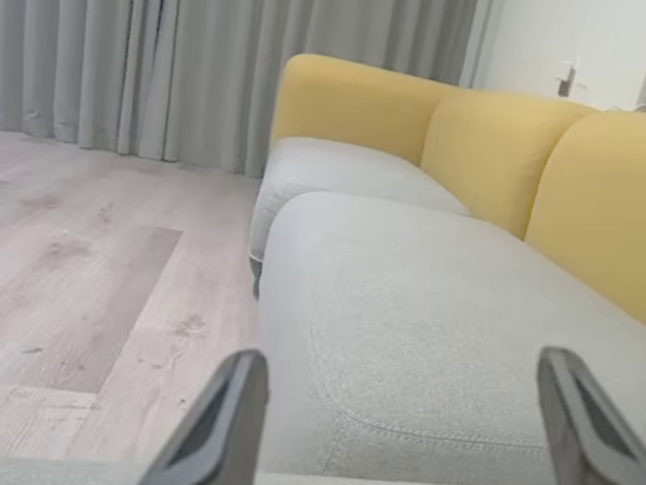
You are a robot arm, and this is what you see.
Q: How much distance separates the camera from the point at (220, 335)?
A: About 153.9 centimetres.
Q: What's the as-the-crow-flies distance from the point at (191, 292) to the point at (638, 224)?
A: Estimated: 109.9 centimetres.
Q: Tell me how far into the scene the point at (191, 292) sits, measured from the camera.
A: Its depth is about 178.1 centimetres.
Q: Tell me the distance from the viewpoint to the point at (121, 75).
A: 352.6 centimetres, roughly.
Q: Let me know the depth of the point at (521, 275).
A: The point at (521, 275) sits about 106.2 centimetres away.
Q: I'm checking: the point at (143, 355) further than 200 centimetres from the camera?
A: no
